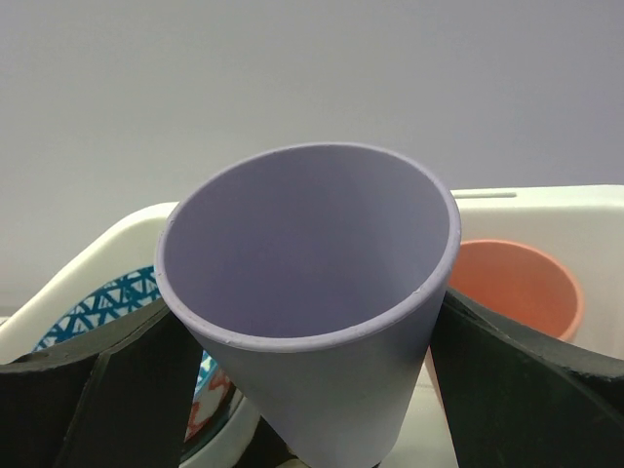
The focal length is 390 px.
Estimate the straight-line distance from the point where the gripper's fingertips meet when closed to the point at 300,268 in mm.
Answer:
15

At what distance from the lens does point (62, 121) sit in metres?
0.366

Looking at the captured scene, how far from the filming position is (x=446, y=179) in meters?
0.320

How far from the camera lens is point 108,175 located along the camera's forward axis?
0.394m

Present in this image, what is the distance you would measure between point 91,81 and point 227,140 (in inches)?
5.13

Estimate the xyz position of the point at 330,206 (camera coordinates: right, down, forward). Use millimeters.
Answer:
(4, -13, 146)

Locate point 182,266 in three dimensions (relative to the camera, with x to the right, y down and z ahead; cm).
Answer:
(-4.0, 0.8, 11.2)

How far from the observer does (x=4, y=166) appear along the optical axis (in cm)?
41.8

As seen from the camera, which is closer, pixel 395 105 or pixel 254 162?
pixel 254 162

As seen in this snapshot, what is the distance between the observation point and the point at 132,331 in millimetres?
91

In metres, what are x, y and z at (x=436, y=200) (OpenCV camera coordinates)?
(0.033, -0.011, 0.108)

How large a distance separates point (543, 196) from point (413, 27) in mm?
142

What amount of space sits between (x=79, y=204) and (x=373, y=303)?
0.398 m

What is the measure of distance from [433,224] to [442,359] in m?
0.046

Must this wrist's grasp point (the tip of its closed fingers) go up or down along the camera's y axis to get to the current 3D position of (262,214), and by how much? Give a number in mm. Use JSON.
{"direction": "up", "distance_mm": 27}

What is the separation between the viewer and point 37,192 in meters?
0.431

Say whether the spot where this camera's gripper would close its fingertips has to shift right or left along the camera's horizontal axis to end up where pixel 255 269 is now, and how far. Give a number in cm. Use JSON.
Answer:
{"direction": "left", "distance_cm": 2.3}

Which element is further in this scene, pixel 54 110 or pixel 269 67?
pixel 54 110

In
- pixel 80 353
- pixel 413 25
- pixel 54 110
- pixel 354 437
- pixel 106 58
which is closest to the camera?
pixel 80 353

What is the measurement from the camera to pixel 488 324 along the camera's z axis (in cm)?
9.5

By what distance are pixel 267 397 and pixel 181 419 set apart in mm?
35

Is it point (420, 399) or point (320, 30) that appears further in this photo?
point (420, 399)

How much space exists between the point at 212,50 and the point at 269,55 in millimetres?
47

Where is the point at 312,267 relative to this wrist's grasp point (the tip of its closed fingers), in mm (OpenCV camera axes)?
(-2, -6, 13)

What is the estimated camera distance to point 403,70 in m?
0.277

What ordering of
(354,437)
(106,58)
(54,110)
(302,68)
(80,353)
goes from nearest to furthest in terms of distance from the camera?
(80,353), (354,437), (302,68), (106,58), (54,110)

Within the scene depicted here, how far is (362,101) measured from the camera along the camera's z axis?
297 millimetres
